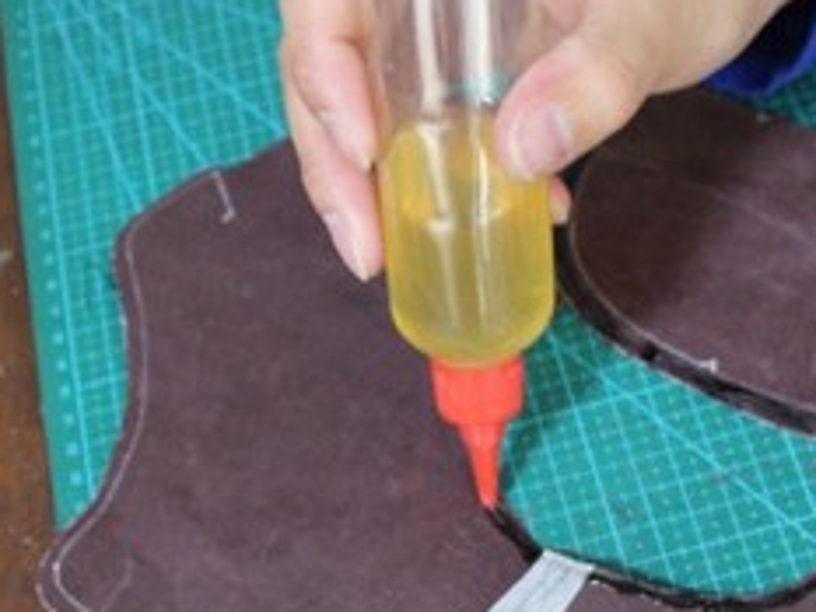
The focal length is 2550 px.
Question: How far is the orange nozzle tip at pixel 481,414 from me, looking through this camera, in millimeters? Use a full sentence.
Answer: The orange nozzle tip at pixel 481,414 lies at roughly 530 millimeters from the camera.

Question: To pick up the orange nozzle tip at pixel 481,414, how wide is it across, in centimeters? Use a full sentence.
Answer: The breadth of the orange nozzle tip at pixel 481,414 is about 1.6 centimeters.

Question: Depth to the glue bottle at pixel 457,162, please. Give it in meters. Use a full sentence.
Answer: In this image, the depth of the glue bottle at pixel 457,162 is roughly 0.510 meters.

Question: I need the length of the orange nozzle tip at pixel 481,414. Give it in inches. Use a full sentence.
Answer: In real life, the orange nozzle tip at pixel 481,414 is about 1.2 inches long.

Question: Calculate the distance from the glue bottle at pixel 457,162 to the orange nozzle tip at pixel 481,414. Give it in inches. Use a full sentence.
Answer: The estimated distance from the orange nozzle tip at pixel 481,414 to the glue bottle at pixel 457,162 is 2.1 inches.

